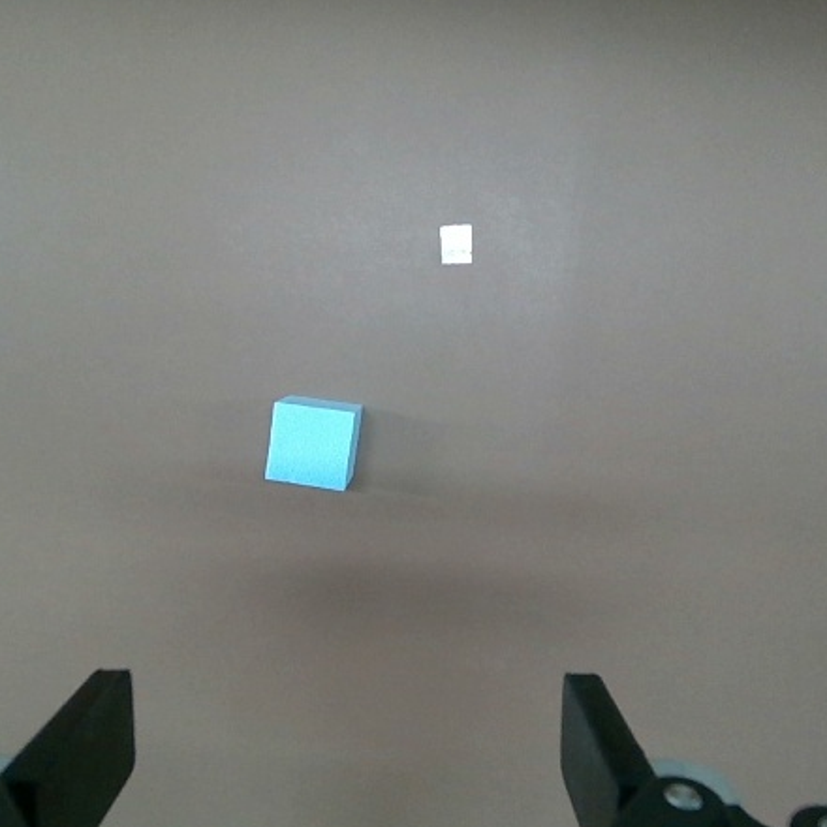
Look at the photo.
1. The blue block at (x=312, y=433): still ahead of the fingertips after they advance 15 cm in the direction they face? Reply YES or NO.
YES
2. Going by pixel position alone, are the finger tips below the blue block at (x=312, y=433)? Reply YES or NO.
YES
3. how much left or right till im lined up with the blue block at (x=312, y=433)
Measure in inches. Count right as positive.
-2.0
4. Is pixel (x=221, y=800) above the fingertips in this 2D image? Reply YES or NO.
NO
